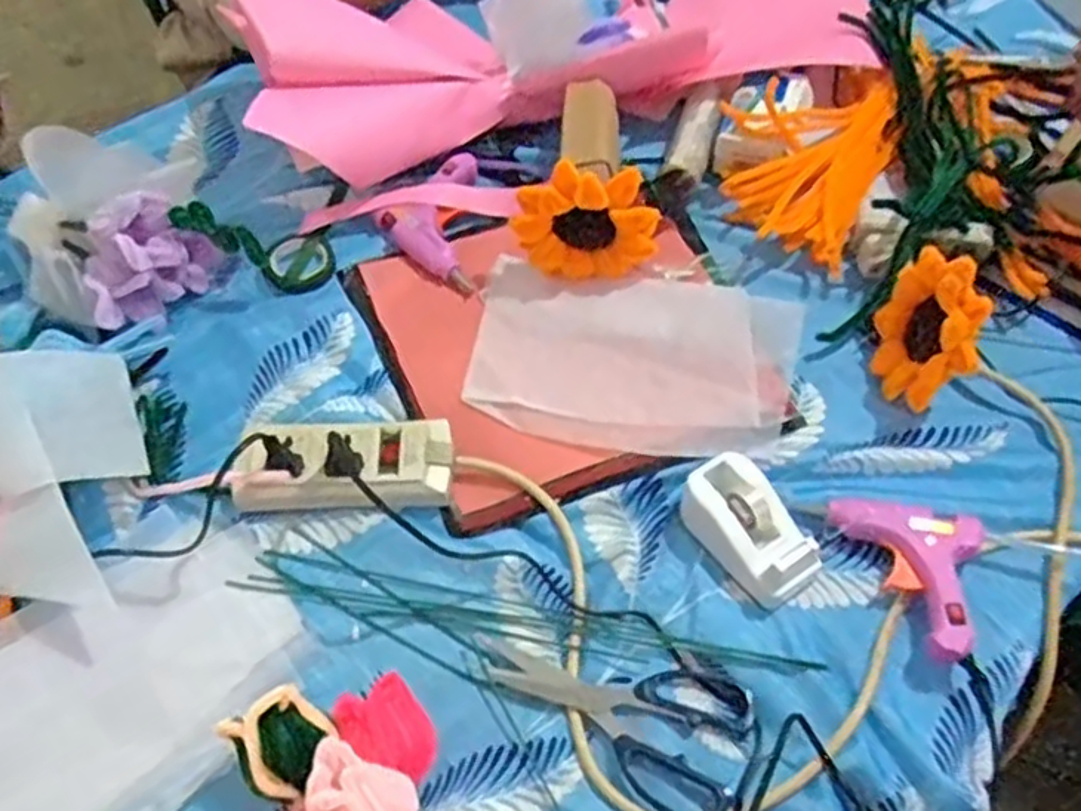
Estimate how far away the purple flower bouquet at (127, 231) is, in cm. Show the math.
Opposite edges: (25, 255), (225, 255)
Actual span: about 16.2 cm
Apparent span = 225 - 25 = 200 px
Focal length: about 920 px
Depth = focal length * actual span / apparent span = 920 * 16.2 / 200 = 74.5 cm
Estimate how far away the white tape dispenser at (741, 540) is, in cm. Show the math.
Opposite edges: (698, 467), (801, 591)
Actual span: about 11.1 cm
Apparent span = sqrt((801 - 698)^2 + (591 - 467)^2) = 161 px
Depth = focal length * actual span / apparent span = 920 * 11.1 / 161 = 63.4 cm
